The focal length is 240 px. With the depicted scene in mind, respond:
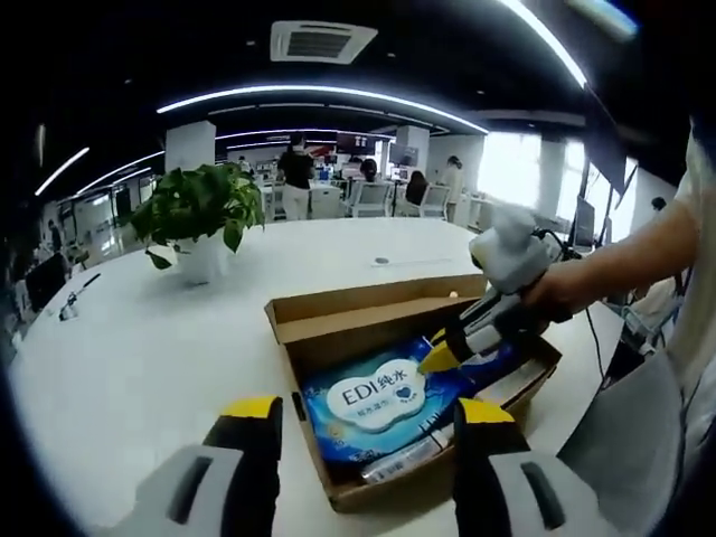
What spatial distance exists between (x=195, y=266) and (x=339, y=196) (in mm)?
2771

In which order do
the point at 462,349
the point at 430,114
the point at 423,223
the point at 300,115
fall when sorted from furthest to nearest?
the point at 300,115 → the point at 430,114 → the point at 423,223 → the point at 462,349

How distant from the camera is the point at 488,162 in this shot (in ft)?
13.937

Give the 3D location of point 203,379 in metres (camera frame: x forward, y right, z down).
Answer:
(0.253, -0.232, 0.123)

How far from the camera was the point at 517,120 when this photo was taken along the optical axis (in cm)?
308.3

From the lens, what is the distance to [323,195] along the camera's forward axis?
285.8cm

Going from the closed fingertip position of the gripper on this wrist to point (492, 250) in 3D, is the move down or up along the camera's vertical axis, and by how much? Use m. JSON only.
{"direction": "up", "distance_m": 0.090}

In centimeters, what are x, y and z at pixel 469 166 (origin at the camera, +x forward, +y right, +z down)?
(467.7, 238.3, -299.0)

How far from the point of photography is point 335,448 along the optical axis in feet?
0.575

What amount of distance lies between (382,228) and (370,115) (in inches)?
209.14

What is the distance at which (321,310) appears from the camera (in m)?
0.383

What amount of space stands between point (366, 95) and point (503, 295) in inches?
178.87

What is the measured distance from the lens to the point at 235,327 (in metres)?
0.362

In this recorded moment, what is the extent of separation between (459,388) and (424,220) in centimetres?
115.4

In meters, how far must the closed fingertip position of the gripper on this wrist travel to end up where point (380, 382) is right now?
0.130

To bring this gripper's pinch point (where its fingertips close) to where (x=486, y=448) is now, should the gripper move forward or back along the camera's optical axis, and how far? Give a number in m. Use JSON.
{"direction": "back", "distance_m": 0.062}

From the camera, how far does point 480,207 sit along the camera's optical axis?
4.244m

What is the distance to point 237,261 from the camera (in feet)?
2.014

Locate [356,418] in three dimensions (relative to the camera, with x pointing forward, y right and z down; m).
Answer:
(0.205, -0.012, 0.123)

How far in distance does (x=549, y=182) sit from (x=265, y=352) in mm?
5043

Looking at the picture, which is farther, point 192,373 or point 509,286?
point 192,373

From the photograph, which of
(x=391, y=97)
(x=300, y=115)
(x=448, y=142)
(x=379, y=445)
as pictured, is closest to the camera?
(x=379, y=445)

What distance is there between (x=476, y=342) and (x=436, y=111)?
508.3cm

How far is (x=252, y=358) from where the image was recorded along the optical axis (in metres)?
0.306

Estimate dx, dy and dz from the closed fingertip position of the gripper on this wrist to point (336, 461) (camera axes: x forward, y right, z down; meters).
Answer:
(0.038, -0.026, 0.095)

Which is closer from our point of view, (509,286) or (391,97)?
(509,286)
